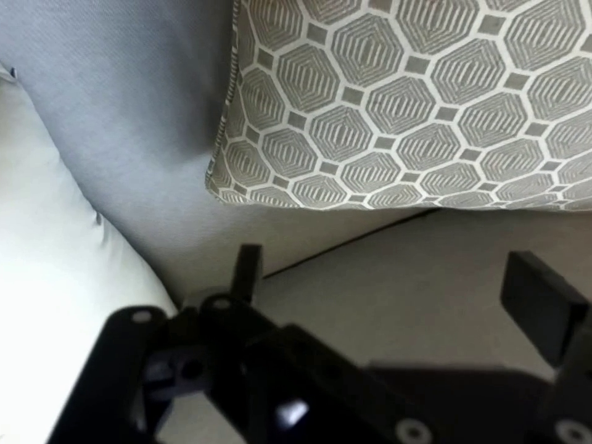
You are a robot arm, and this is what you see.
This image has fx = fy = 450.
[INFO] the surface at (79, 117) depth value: 40.8 centimetres.
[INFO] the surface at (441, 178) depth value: 37.7 centimetres.
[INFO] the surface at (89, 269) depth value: 42.3 centimetres.
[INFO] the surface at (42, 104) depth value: 39.3 centimetres.
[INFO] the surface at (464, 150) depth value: 35.2 centimetres.
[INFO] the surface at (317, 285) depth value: 57.9 centimetres.
